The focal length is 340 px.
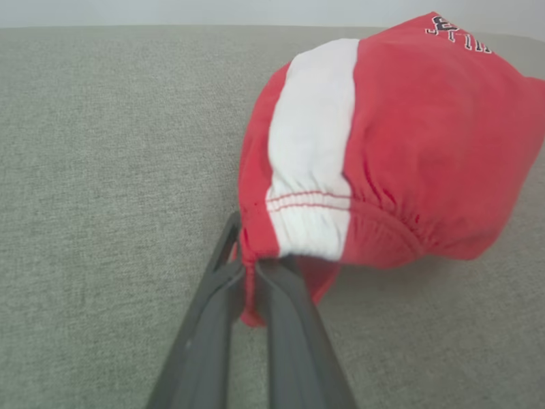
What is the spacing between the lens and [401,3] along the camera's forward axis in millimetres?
613

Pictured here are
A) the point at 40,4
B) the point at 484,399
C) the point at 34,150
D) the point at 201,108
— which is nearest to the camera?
the point at 484,399

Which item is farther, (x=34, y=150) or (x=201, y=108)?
(x=201, y=108)

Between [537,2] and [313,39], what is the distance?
0.719m

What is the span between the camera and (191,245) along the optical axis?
14.6cm

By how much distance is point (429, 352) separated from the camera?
13.8 cm

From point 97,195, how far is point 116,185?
10 mm

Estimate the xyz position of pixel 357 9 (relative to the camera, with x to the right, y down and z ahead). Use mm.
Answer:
(153, -350, 589)

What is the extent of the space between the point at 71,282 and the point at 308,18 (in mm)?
583

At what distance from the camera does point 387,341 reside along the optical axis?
0.137 meters

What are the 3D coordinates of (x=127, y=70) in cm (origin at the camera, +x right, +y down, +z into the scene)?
(-10.7, -10.0, 23.6)

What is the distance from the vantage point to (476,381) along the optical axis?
135mm

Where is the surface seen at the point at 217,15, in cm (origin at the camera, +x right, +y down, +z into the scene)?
(-8.5, -30.0, 50.7)

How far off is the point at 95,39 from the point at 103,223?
224mm

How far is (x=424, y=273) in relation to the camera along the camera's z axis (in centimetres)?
16.1

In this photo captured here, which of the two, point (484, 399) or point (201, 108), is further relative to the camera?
point (201, 108)

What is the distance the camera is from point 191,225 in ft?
0.499

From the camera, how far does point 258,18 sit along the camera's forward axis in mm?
534

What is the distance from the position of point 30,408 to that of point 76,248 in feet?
0.191

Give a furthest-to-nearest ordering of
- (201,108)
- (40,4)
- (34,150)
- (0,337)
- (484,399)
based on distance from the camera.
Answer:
(40,4)
(201,108)
(34,150)
(484,399)
(0,337)

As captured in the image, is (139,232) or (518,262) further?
(518,262)

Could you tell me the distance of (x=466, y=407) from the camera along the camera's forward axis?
0.128 meters

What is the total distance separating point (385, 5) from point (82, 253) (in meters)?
0.673
